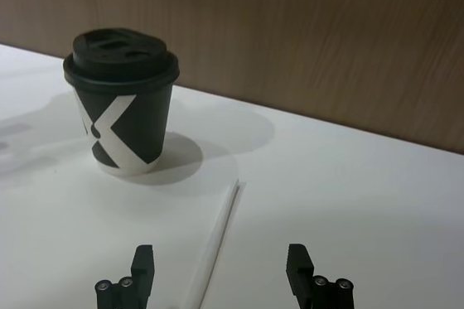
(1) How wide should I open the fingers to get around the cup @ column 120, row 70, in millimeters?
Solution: 73 millimeters.
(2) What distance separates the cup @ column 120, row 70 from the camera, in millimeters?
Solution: 227 millimeters.
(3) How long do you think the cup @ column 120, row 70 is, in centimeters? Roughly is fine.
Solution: 12 centimeters.
